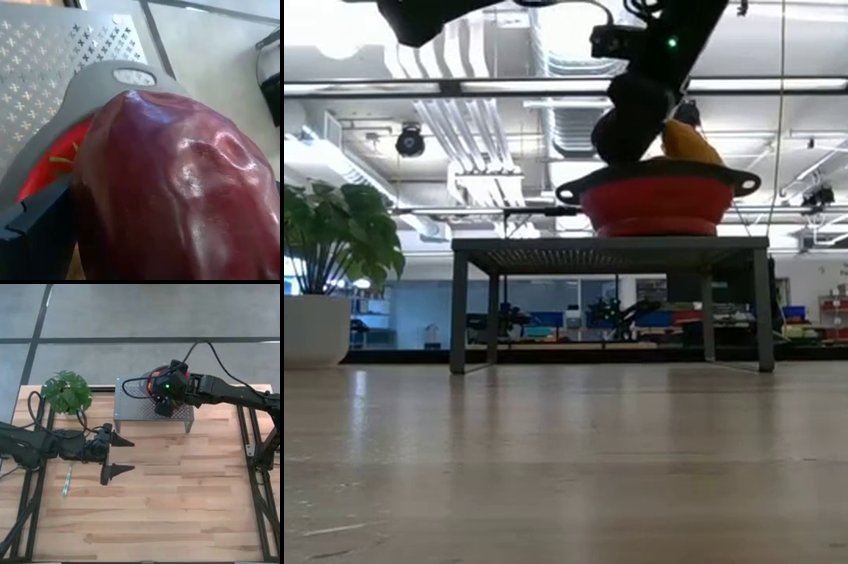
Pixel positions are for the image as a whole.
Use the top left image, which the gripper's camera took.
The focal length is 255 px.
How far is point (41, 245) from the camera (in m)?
0.067
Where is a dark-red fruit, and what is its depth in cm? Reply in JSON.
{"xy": [183, 187], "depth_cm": 6.1}
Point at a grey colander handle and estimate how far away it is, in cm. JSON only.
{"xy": [134, 76], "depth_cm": 17.1}
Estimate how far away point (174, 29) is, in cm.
186.0
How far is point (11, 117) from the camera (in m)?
0.197
